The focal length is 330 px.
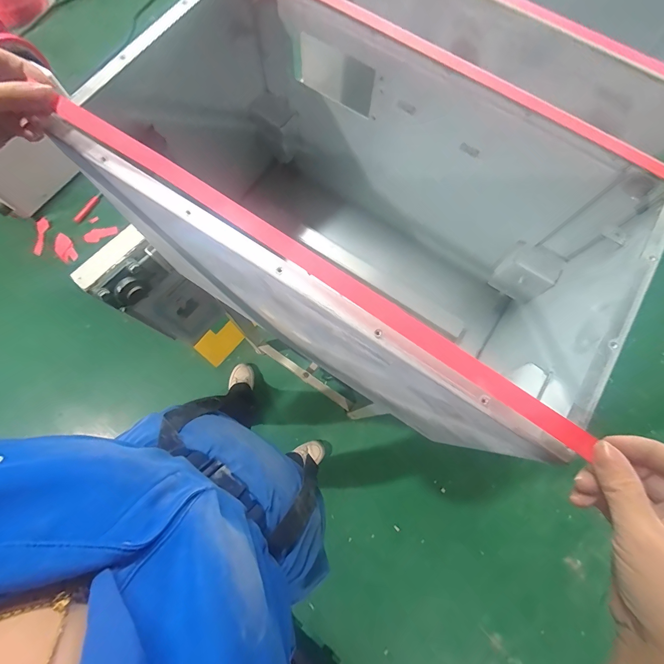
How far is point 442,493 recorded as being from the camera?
47.20 inches

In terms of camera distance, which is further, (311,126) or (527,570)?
(527,570)

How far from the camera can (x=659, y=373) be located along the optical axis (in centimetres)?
144.4

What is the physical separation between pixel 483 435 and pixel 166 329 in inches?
30.21

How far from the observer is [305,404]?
4.156 feet

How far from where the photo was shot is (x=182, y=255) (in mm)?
483

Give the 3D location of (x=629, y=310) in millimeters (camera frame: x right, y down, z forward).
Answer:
(250, -18, 280)

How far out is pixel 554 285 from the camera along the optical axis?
1.541ft

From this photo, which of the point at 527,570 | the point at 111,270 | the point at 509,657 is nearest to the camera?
the point at 111,270

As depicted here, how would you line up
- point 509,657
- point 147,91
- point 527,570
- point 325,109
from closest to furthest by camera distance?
point 147,91 → point 325,109 → point 509,657 → point 527,570

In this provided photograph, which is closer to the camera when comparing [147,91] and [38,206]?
[147,91]

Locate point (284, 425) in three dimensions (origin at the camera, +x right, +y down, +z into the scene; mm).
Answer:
(-178, 354, 1259)

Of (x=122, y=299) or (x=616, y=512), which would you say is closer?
(x=616, y=512)

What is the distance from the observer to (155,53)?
1.156 feet

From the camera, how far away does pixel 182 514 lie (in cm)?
22.7

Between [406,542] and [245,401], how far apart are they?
0.79 m

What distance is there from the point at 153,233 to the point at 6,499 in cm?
34.9

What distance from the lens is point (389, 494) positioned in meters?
1.22

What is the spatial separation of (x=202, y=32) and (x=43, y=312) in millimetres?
1158

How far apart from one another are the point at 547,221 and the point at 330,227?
14.58 inches

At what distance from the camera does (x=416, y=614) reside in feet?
3.80

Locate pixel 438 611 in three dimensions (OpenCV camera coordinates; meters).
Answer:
(0.366, 0.957, 1.143)

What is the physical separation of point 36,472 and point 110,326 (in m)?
1.24
